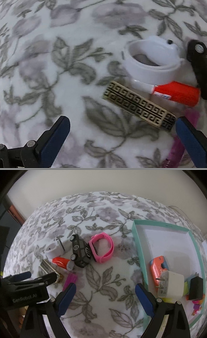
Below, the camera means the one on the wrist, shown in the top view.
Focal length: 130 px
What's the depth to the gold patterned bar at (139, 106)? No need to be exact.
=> 4 inches
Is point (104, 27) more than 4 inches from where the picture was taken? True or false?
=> true
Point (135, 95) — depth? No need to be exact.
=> 5 inches
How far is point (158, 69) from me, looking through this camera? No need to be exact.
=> 4 inches
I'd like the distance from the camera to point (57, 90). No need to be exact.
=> 6 inches
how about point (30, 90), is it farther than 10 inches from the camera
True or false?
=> false
